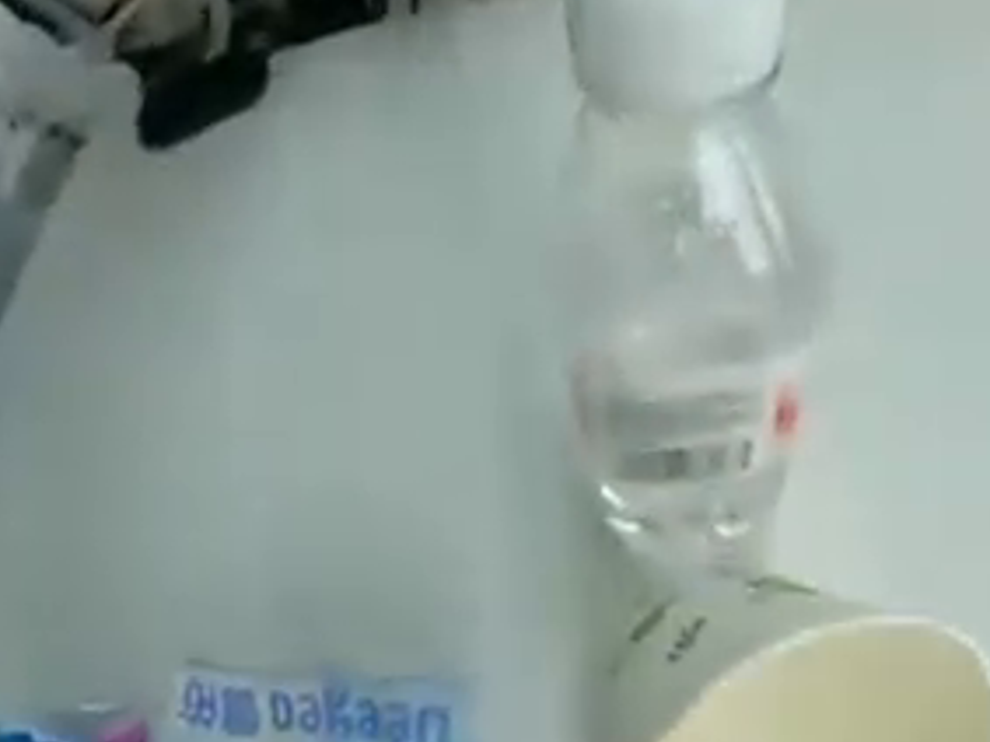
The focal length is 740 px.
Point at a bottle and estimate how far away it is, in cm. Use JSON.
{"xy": [697, 271], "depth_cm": 11.7}
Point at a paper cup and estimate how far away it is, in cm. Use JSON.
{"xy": [844, 715], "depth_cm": 10.2}
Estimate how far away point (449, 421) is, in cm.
26.5
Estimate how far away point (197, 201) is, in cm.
36.5
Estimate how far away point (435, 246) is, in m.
0.313
